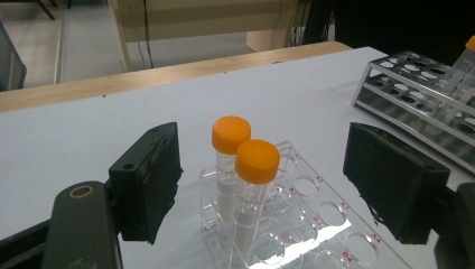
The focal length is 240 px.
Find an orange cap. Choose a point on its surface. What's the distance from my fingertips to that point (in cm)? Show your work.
Where the fingertips would meet: at (258, 139), depth ≈ 11.2 cm
Orange cap: at (258, 158), depth ≈ 11.3 cm
Ahead = object depth - fingertip depth = 11.3 - 11.2 = 0.1 cm
Right of the fingertips ≈ 0.0 cm
Down from the fingertips ≈ 0.9 cm
Total distance = √(ahead² + right² + down²) = √(0.1² + 0.0² + 0.9²) = 0.9 cm
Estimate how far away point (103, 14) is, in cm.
289.2
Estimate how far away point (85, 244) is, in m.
0.047
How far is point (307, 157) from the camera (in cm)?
28.9
